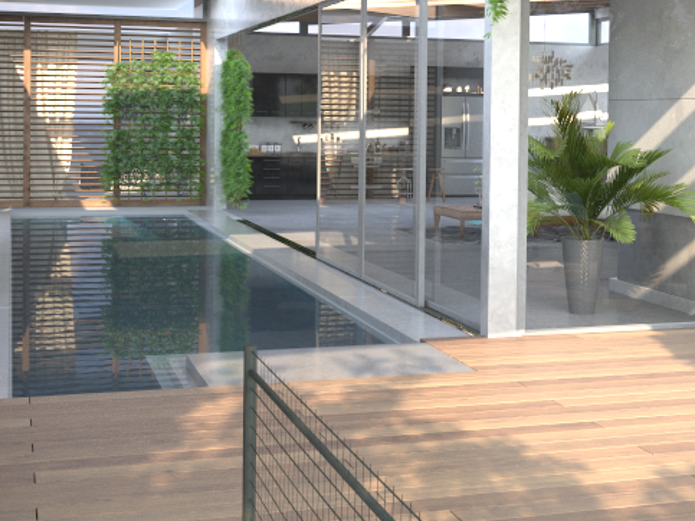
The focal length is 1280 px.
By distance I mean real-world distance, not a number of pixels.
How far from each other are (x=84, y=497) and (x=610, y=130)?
5034 mm

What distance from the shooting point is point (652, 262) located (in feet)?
29.9

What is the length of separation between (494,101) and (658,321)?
2.06 metres

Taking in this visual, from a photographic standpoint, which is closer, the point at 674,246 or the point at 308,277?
the point at 674,246

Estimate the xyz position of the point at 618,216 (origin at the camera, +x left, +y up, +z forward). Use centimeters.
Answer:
(-193, 31, 900)

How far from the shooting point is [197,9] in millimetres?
21386

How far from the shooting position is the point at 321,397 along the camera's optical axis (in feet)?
22.8

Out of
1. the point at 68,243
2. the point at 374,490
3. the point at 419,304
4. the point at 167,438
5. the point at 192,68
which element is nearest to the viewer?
the point at 374,490

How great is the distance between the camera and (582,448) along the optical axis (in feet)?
19.3

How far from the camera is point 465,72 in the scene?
938 cm

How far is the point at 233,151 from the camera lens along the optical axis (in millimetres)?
19527

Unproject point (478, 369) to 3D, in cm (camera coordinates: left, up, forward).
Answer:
(-79, -65, 772)

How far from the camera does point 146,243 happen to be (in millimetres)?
15953

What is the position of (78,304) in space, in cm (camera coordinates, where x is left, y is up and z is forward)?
(223, -35, 1097)

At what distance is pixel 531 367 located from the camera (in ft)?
25.4

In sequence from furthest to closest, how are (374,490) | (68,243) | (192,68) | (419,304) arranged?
(192,68), (68,243), (419,304), (374,490)

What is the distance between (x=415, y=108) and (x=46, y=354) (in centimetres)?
351

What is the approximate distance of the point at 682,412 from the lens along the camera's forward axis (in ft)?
21.6

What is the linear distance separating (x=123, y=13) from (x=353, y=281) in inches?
422

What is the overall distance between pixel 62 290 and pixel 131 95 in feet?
32.2

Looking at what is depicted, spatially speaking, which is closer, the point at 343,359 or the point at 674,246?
the point at 343,359

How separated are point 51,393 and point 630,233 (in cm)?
411

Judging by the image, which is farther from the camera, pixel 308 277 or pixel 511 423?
pixel 308 277
